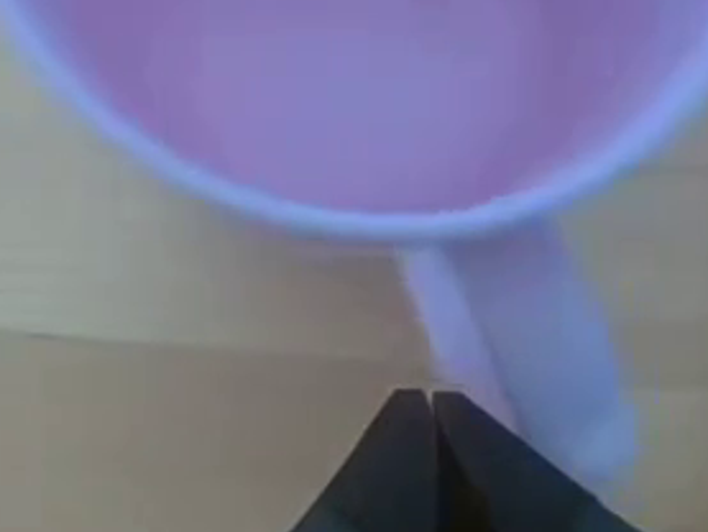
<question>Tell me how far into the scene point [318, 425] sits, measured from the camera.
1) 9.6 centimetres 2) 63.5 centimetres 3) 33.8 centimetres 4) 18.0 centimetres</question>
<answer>4) 18.0 centimetres</answer>
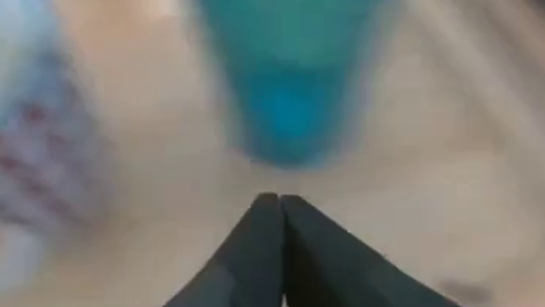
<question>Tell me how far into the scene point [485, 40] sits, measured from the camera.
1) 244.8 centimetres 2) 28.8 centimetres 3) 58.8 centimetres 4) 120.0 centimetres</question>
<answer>2) 28.8 centimetres</answer>
